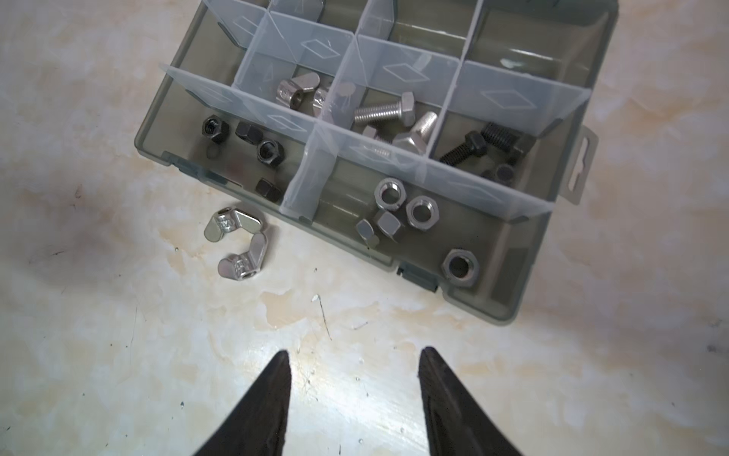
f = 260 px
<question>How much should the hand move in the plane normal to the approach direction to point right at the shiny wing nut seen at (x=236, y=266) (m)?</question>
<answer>left by 0.100 m and down by 0.035 m</answer>
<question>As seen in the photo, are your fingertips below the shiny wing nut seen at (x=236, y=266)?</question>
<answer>yes</answer>
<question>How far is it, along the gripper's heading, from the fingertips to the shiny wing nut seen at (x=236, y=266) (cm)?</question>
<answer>10.7 cm</answer>
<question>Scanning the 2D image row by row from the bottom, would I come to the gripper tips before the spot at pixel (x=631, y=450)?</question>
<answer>no</answer>
